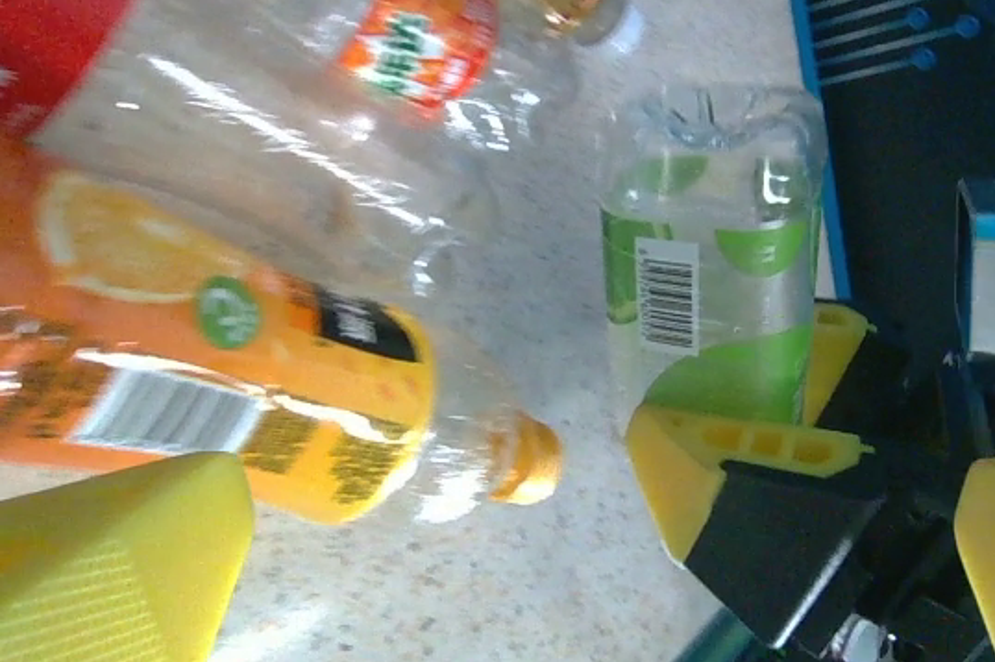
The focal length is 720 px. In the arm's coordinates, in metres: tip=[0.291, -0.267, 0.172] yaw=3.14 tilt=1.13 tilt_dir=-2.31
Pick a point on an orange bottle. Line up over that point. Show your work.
Orange bottle: at (243, 378)
Going straight down, the gripper lands at: (103, 451)
Error right in the image: about 0.003 m
Error up in the image: about 0.018 m
Image right, in the arm's axes = (cos(yaw), sin(yaw)) = (cos(3.14), sin(3.14)) = (-1.000, 0.002)
Image up, in the arm's axes = (-sin(yaw), cos(yaw)) = (-0.002, -1.000)
Move = error right * image right + error up * image up = 0.003 * (-1.000, 0.002) + 0.018 * (-0.002, -1.000) = (-0.003, -0.018) m
Target = tip + move = (0.291, -0.267) + (-0.003, -0.018) = (0.288, -0.285) m
Distance to move = sqrt((-0.003)^2 + (-0.018)^2) = 0.018 m
Lined up before the move (within 0.02 m)? 0.018 < 0.02, so yes
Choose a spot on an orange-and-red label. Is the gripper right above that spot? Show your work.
Orange-and-red label: at (370, 26)
Going straight down, the gripper lands at: (103, 451)
Error right in the image: about 0.035 m
Error up in the image: about 0.123 m
Image right, in the arm's axes = (cos(yaw), sin(yaw)) = (cos(3.14), sin(3.14)) = (-1.000, 0.002)
Image up, in the arm's axes = (-sin(yaw), cos(yaw)) = (-0.002, -1.000)
Move = error right * image right + error up * image up = 0.035 * (-1.000, 0.002) + 0.123 * (-0.002, -1.000) = (-0.035, -0.123) m
Target = tip + move = (0.291, -0.267) + (-0.035, -0.123) = (0.256, -0.390) m
Distance to move = sqrt((-0.035)^2 + (-0.123)^2) = 0.128 m
Lined up (within 0.02 m)? 0.128 >= 0.02, so no
